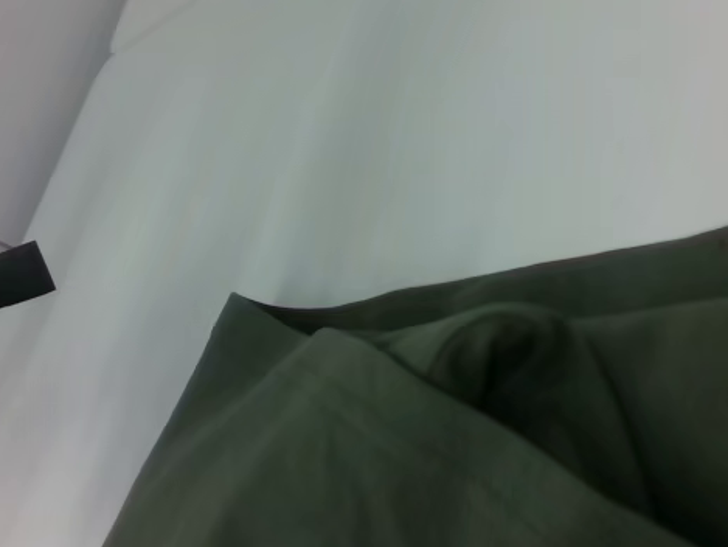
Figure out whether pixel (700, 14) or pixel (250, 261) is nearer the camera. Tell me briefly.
Pixel (700, 14), it seems.
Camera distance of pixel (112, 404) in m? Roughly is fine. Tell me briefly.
0.53 m or so.
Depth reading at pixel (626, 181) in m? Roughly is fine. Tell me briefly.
Estimated at 0.29 m.
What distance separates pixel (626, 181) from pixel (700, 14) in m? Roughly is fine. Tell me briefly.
Roughly 0.06 m.
